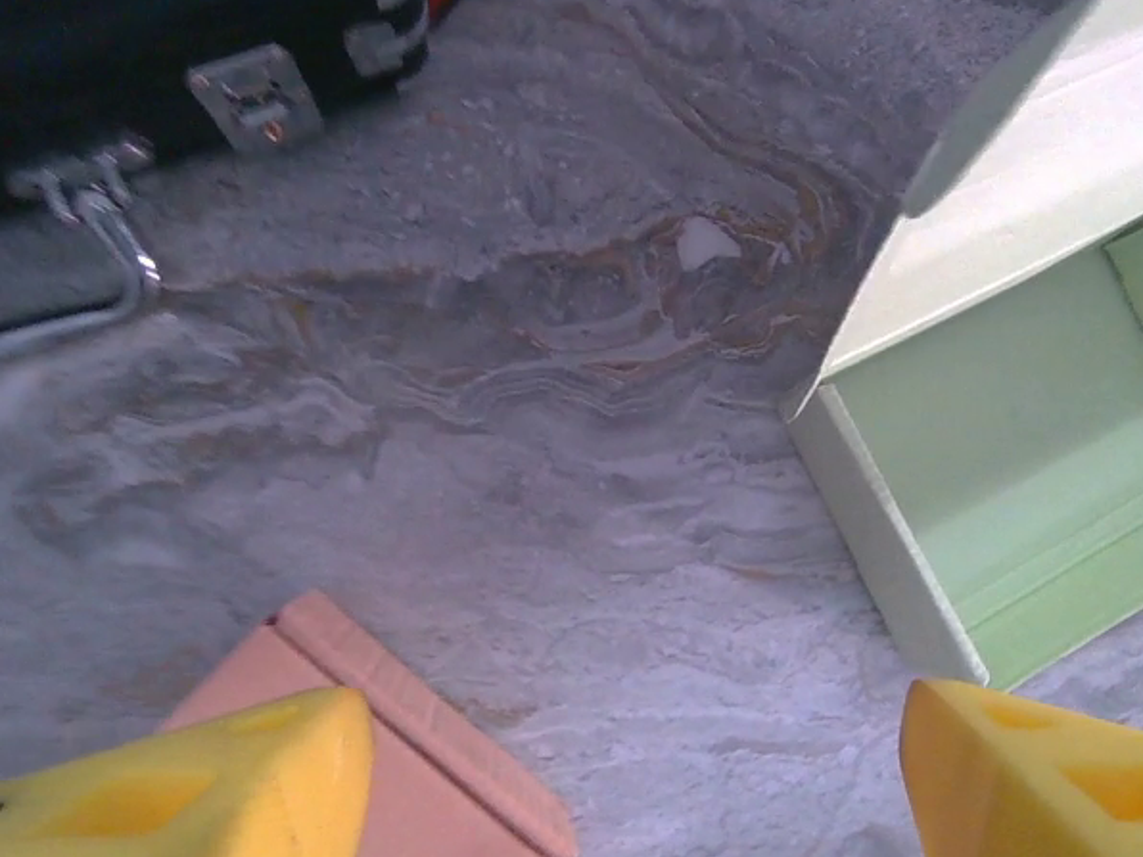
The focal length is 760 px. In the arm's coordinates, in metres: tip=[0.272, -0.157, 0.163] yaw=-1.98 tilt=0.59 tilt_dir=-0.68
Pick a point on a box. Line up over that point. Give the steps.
Box: pixel (1017, 464)
Where the gripper would land: (552, 612)
Error right in the picture ≈ 0.167 m
Error up in the picture ≈ 0.048 m
Picture right, in the arm's axes = (cos(yaw), sin(yaw)) = (cos(-1.98), sin(-1.98)) = (-0.398, -0.917)
Picture up, in the arm's axes = (-sin(yaw), cos(yaw)) = (0.917, -0.398)
Move = error right × picture right + error up × picture up = 0.167 × (-0.398, -0.917) + 0.048 × (0.917, -0.398) = (-0.022, -0.172) m
Target = tip + move = (0.272, -0.157) + (-0.022, -0.172) = (0.250, -0.329) m
Length of the move = √((-0.022)² + (-0.172)²) = 0.173 m
Lined up before the move (within 0.02 m)? 0.173 ≥ 0.02, so no
